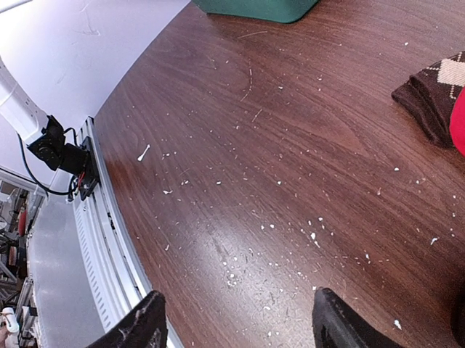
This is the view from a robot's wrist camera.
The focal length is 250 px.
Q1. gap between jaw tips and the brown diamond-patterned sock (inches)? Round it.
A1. 8in

